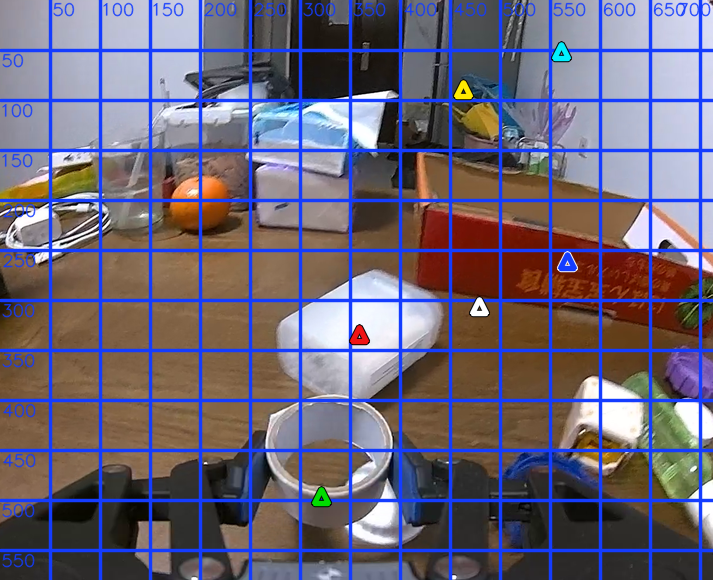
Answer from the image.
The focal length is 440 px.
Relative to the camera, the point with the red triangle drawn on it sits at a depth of 9.5 in.
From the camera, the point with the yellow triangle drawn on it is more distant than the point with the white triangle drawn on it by 92.8 in.
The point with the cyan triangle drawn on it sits 75.0 in from the camera.
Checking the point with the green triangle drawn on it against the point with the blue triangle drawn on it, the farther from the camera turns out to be the point with the blue triangle drawn on it.
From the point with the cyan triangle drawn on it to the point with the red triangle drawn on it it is 94.0 in.
